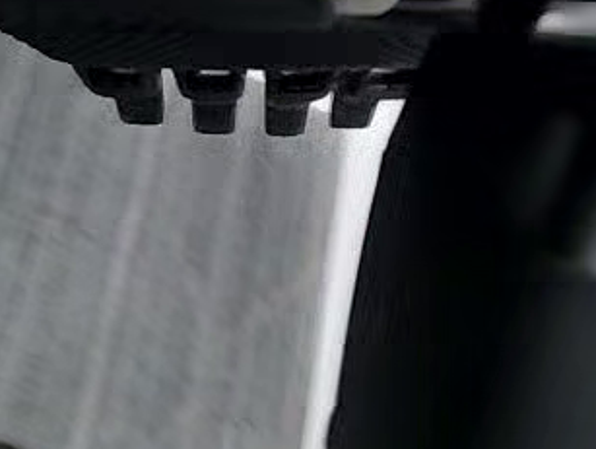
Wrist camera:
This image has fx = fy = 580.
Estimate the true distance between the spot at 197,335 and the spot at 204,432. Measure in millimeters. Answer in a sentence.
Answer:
The distance from the spot at 197,335 to the spot at 204,432 is 110mm.
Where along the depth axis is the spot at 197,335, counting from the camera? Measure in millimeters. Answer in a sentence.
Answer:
The spot at 197,335 sits 672mm from the camera.
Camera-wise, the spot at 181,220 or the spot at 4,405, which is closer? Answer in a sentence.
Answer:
When the spot at 181,220 and the spot at 4,405 are compared by distance to the camera, the closer is the spot at 4,405.
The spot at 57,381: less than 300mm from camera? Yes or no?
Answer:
No
